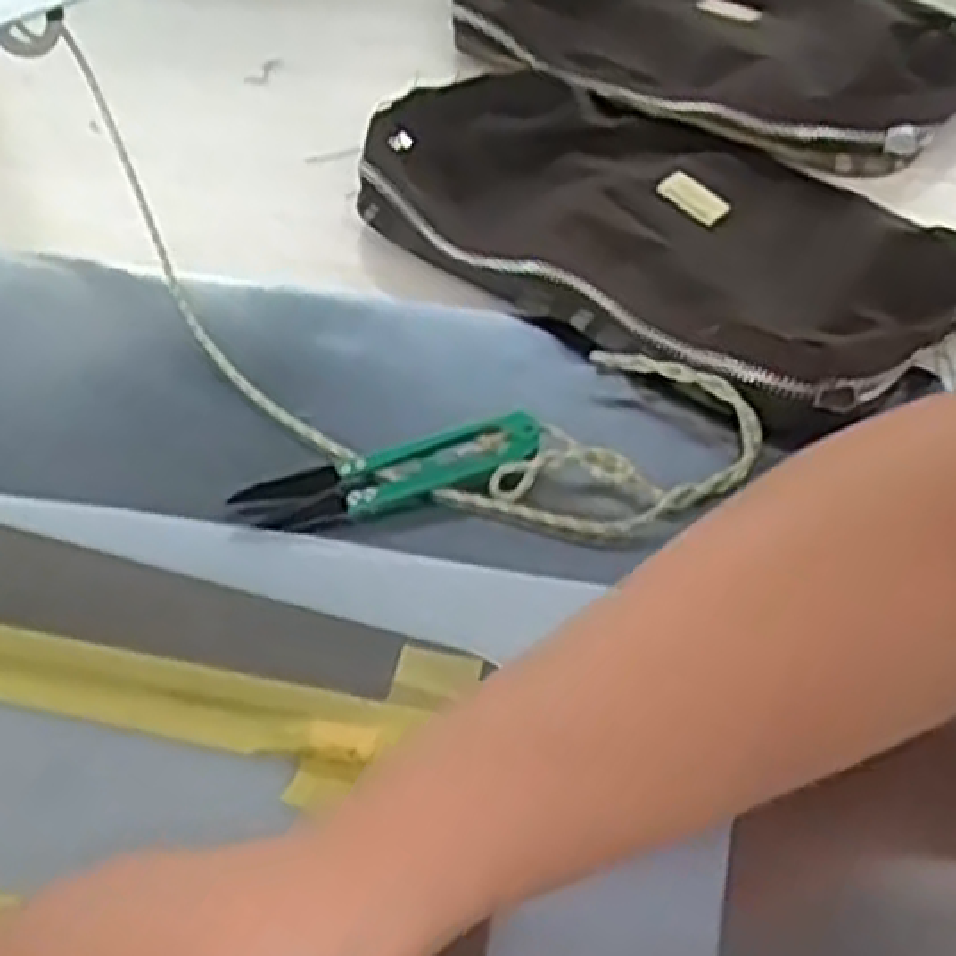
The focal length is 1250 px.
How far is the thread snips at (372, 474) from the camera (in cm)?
42.3
